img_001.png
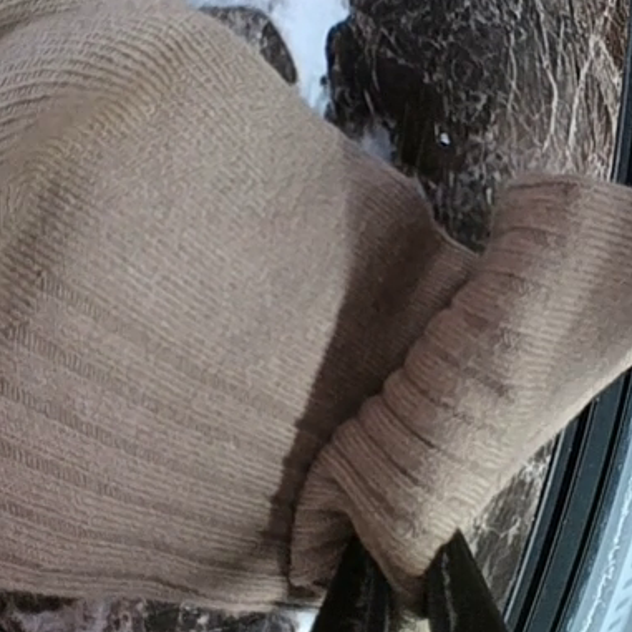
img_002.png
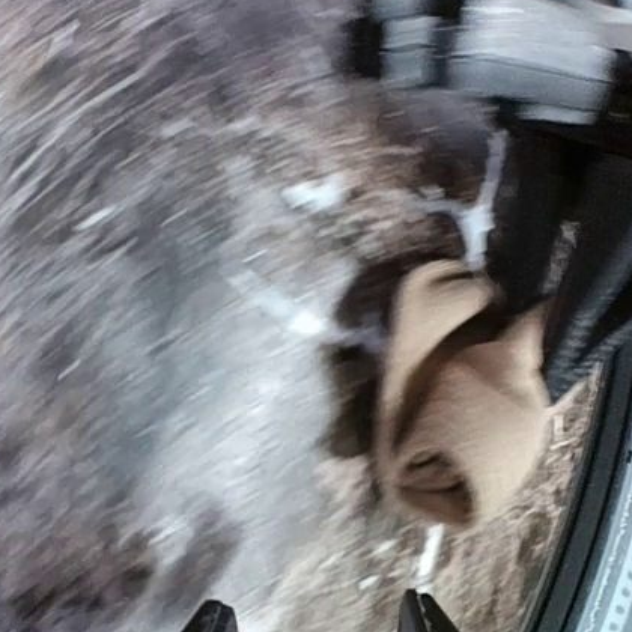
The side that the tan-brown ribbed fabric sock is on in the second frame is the right.
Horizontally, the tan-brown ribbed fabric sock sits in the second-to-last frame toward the left.
